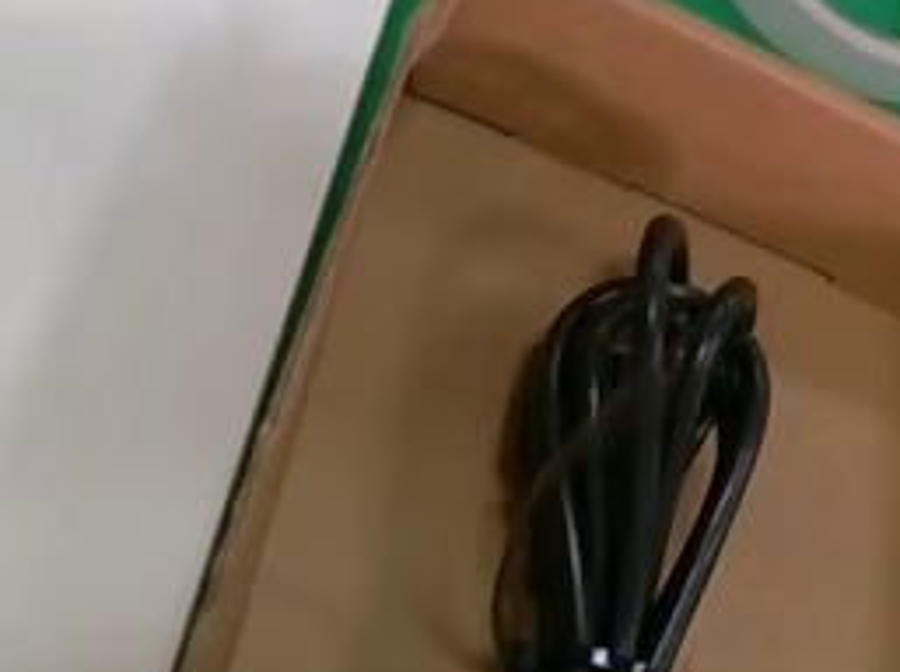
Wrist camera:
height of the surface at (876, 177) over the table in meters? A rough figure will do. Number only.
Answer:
0.03
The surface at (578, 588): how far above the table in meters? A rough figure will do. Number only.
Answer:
0.04
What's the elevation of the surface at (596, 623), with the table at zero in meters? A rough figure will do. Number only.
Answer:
0.04
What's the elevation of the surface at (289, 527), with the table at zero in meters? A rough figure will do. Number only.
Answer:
0.00
